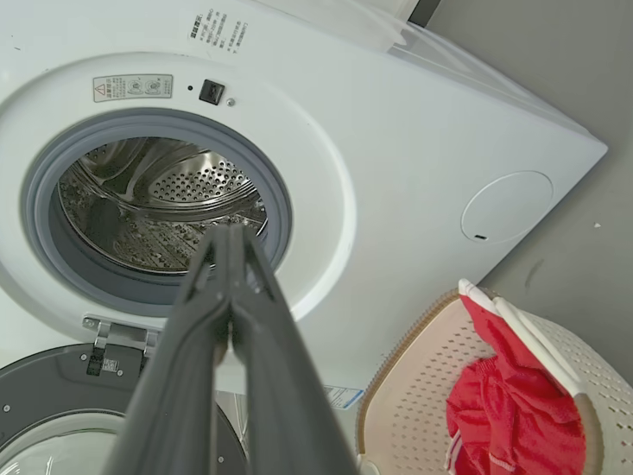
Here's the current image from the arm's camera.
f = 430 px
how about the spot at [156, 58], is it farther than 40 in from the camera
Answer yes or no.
no

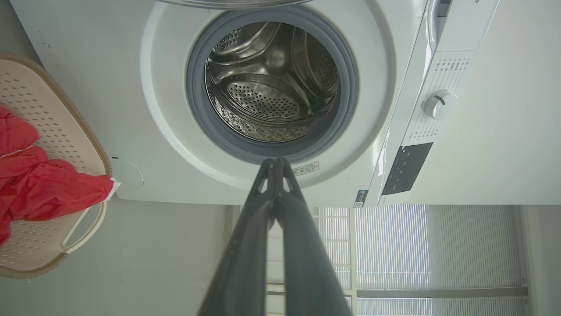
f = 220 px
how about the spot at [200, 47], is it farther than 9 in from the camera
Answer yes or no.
yes

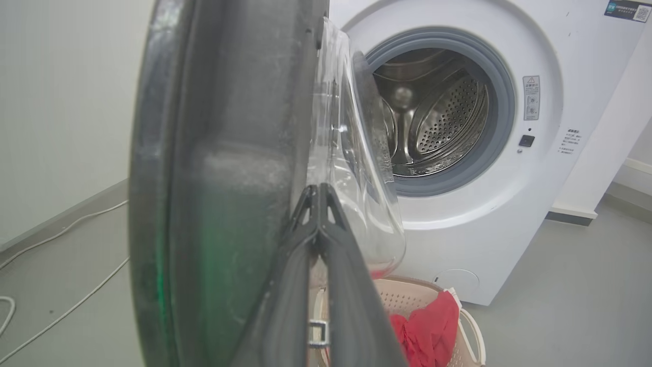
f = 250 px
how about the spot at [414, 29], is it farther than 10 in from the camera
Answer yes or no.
yes

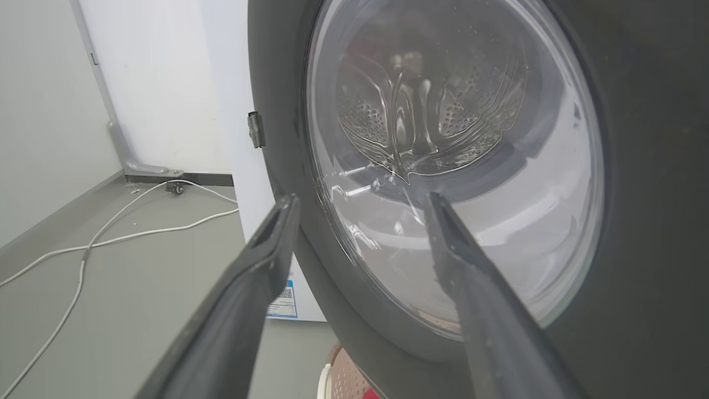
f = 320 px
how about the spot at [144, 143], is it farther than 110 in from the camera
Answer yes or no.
no

